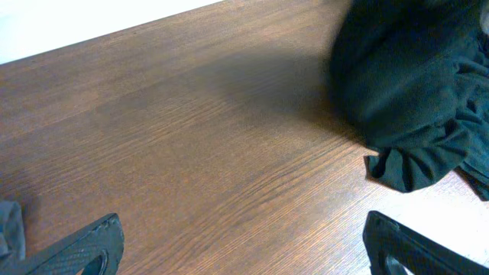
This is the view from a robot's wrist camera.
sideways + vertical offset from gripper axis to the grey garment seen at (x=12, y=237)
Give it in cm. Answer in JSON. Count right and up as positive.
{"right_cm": -26.7, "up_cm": -15.6}
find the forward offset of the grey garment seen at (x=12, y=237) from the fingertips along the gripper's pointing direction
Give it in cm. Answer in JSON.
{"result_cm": 13.2}
